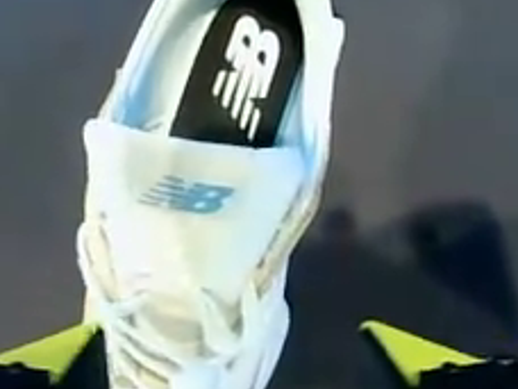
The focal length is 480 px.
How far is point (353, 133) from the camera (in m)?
0.276
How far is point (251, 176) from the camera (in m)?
0.177
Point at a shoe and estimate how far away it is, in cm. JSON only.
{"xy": [212, 315], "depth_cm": 17.8}
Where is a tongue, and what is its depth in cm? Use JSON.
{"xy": [198, 208], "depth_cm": 18.0}
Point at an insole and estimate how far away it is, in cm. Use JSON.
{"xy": [248, 60], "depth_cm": 23.3}
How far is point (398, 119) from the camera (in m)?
0.275
